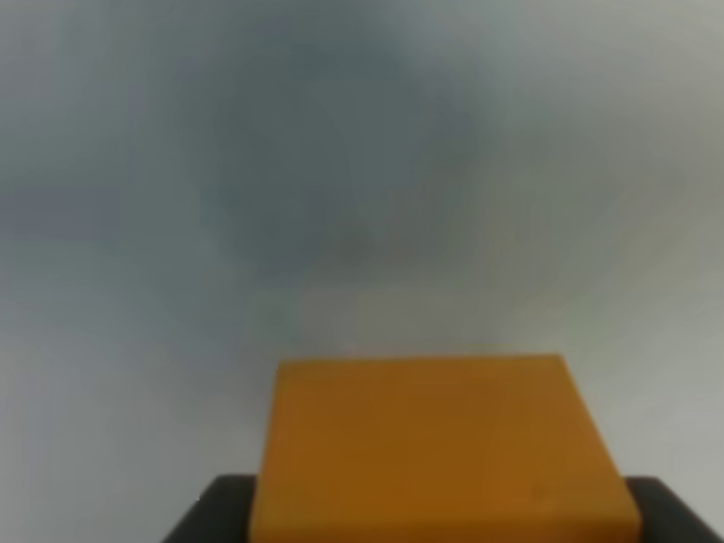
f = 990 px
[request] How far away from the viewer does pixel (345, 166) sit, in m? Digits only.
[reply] 0.158
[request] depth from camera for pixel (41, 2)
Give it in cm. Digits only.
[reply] 14.4
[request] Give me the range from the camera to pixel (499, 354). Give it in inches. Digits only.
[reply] 6.9
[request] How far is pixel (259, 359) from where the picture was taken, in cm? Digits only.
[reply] 17.3
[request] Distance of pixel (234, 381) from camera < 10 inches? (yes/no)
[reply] yes
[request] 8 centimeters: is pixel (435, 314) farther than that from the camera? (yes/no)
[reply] yes
